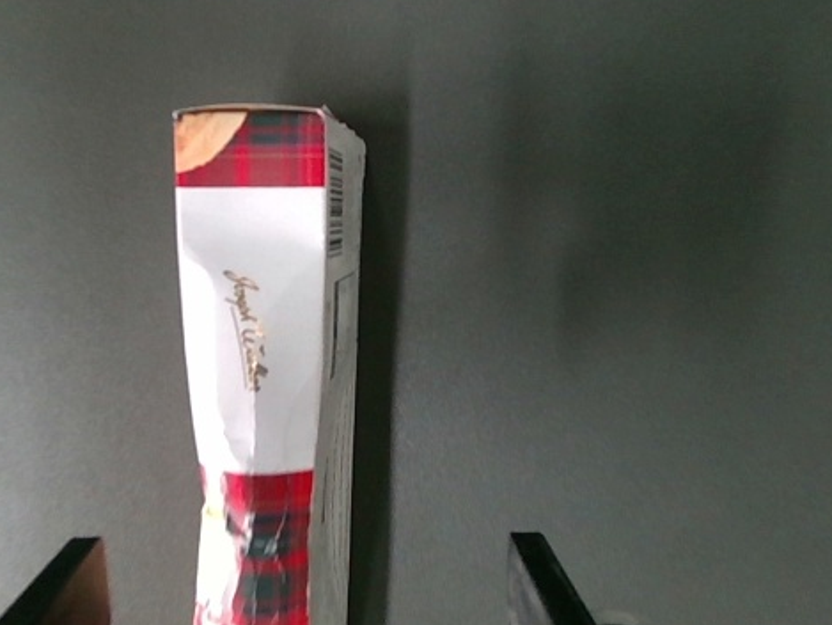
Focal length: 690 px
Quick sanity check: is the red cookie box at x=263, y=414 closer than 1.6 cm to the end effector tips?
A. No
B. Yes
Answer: A
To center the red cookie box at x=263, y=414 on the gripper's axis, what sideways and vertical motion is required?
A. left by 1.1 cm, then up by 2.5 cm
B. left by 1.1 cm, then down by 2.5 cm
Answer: A
